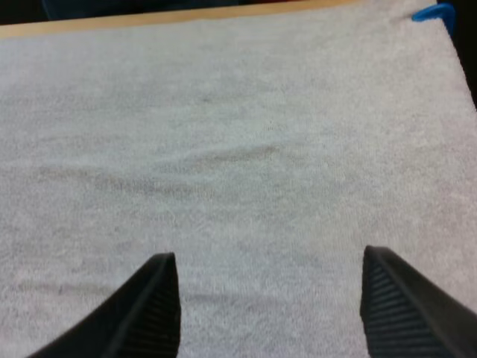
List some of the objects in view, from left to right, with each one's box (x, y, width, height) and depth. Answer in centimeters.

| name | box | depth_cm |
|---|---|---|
| grey cloth | [0, 0, 477, 358] | 47.7 |
| blue plastic clamp | [411, 3, 45, 33] | 61.0 |

